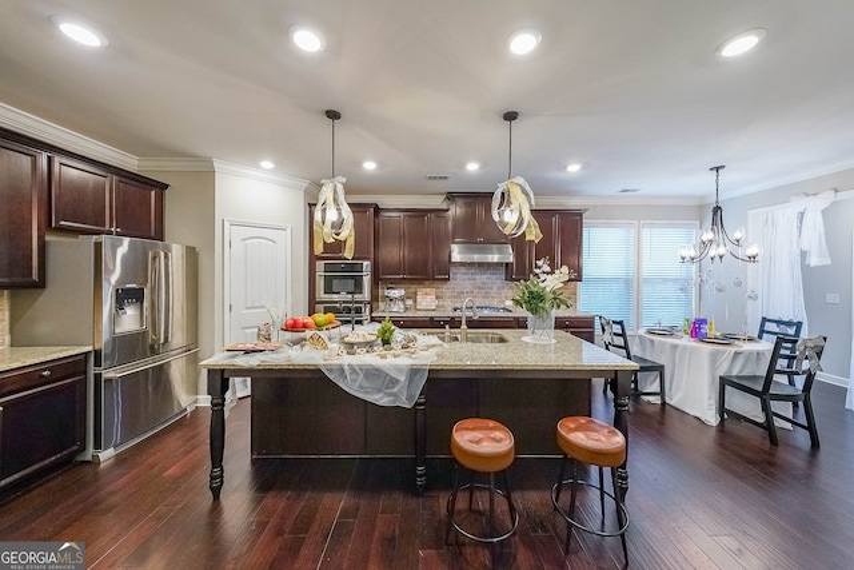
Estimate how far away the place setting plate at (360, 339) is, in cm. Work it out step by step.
Endpoints: (339, 340), (376, 339)
Actual size ≈ 26.9 cm
Size in pixels = √((376 - 339)² + (340 - 339)²) = 37 px
Focal length ≈ 340 px
Distance = focal length × actual size / size in pixels = 340 × 26.9 / 37 = 247.2 cm
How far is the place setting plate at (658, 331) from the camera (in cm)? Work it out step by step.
Endpoints: (645, 331), (676, 332)
Actual size ≈ 37.3 cm
Size in pixels = √((676 - 645)² + (332 - 331)²) = 31 px
Distance = focal length × actual size / size in pixels = 340 × 37.3 / 31 = 409.1 cm
